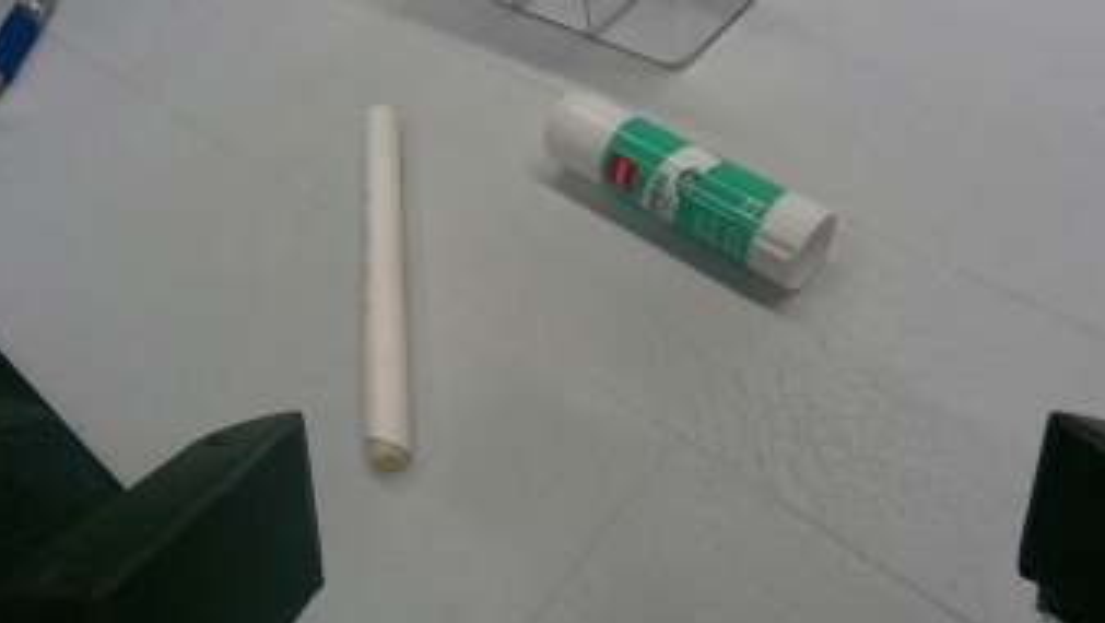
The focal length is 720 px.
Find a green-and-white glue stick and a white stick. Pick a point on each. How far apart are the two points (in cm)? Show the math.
Green-and-white glue stick: at (690, 195), depth ~ 21.0 cm
White stick: at (385, 277), depth ~ 22.5 cm
Gap across the image ~ 9.7 cm
Depth gap = 22.5 - 21.0 = 1.5 cm
Straight-line distance = sqrt(gap across the image**2 + depth gap**2) = sqrt(9.7**2 + 1.5**2) = 9.8 cm
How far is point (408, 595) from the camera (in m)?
0.185
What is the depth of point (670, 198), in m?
0.214
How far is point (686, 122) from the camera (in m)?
0.256
